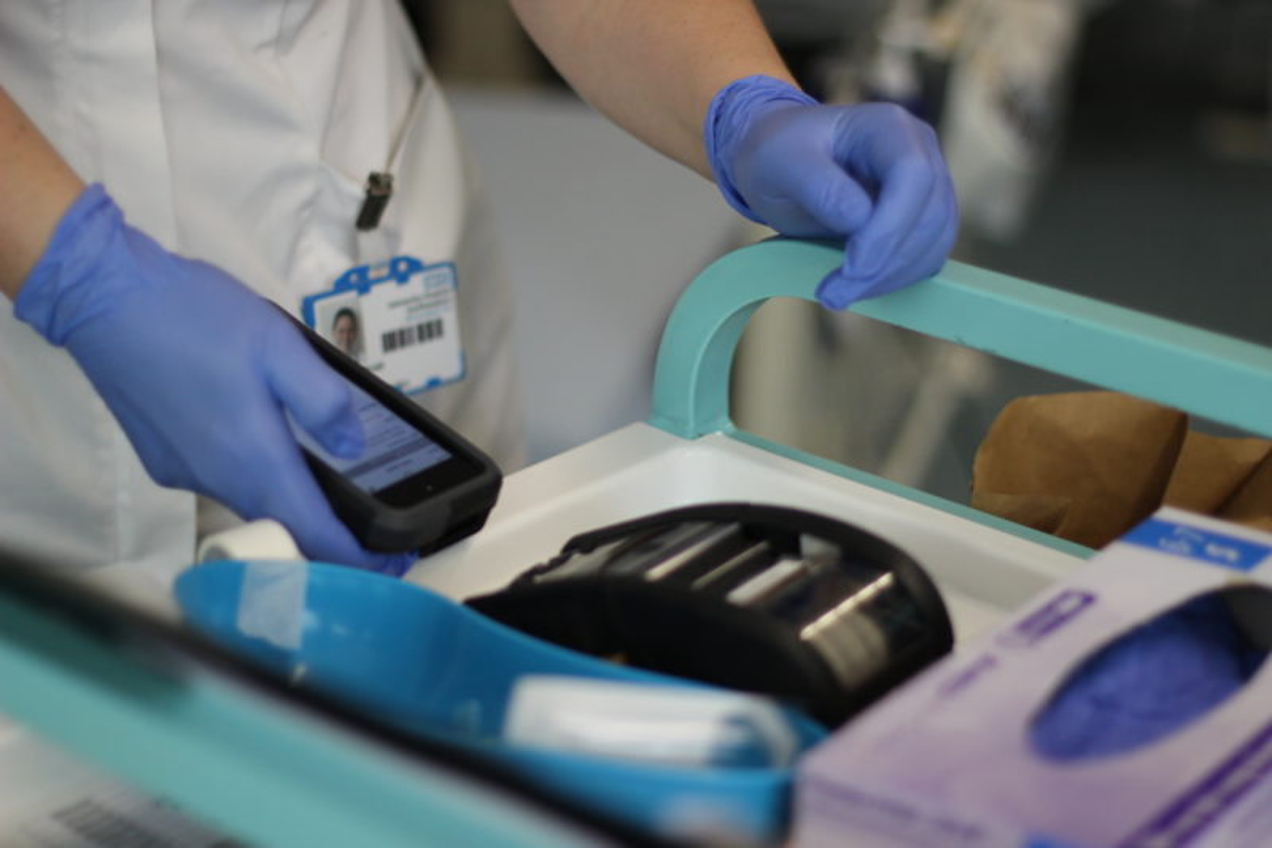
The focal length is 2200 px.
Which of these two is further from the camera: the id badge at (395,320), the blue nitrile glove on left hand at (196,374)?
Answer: the id badge
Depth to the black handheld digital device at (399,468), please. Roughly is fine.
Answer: around 87 cm
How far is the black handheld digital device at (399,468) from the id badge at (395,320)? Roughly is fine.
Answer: around 38 cm
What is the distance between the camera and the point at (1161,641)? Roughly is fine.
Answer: around 76 cm
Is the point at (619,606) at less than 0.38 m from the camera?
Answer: no
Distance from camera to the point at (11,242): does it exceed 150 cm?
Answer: no
